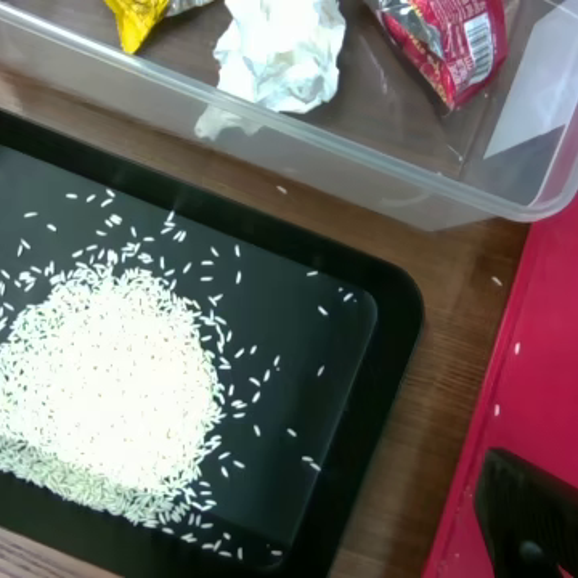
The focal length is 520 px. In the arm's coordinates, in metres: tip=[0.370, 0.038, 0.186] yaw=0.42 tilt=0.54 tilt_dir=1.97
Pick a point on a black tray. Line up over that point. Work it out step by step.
Black tray: pixel (283, 504)
Going straight down, the gripper lands at: (221, 382)
Offset right in the image ≈ 0.035 m
Offset up in the image ≈ -0.067 m
Image right, in the arm's axes = (cos(yaw), sin(yaw)) = (cos(0.42), sin(0.42)) = (0.913, 0.408)
Image up, in the arm's axes = (-sin(yaw), cos(yaw)) = (-0.408, 0.913)
Move = offset right × image right + offset up × image up = 0.035 × (0.913, 0.408) + (-0.067) × (-0.408, 0.913) = (0.059, -0.047) m
Goal = tip + move = (0.370, 0.038) + (0.059, -0.047) = (0.429, -0.009) m
Distance to move = √(0.059² + (-0.047)²) = 0.075 m
Lined up before the move (within 0.02 m)? 0.075 ≥ 0.02, so no
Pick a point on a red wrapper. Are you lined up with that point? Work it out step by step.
Red wrapper: pixel (447, 32)
Going straight down, the gripper lands at: (221, 382)
Offset right in the image ≈ 0.108 m
Offset up in the image ≈ 0.173 m
Image right, in the arm's axes = (cos(yaw), sin(yaw)) = (cos(0.42), sin(0.42)) = (0.913, 0.408)
Image up, in the arm's axes = (-sin(yaw), cos(yaw)) = (-0.408, 0.913)
Move = offset right × image right + offset up × image up = 0.108 × (0.913, 0.408) + 0.173 × (-0.408, 0.913) = (0.028, 0.202) m
Goal = tip + move = (0.370, 0.038) + (0.028, 0.202) = (0.398, 0.240) m
Distance to move = √(0.028² + 0.202²) = 0.204 m
Lined up (within 0.02 m)? 0.204 ≥ 0.02, so no
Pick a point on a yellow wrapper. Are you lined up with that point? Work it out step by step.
Yellow wrapper: pixel (134, 32)
Going straight down, the gripper lands at: (221, 382)
Offset right in the image ≈ -0.050 m
Offset up in the image ≈ 0.191 m
Image right, in the arm's axes = (cos(yaw), sin(yaw)) = (cos(0.42), sin(0.42)) = (0.913, 0.408)
Image up, in the arm's axes = (-sin(yaw), cos(yaw)) = (-0.408, 0.913)
Move = offset right × image right + offset up × image up = -0.050 × (0.913, 0.408) + 0.191 × (-0.408, 0.913) = (-0.124, 0.154) m
Goal = tip + move = (0.370, 0.038) + (-0.124, 0.154) = (0.246, 0.192) m
Distance to move = √((-0.124)² + 0.154²) = 0.198 m
Lined up (within 0.02 m)? 0.198 ≥ 0.02, so no
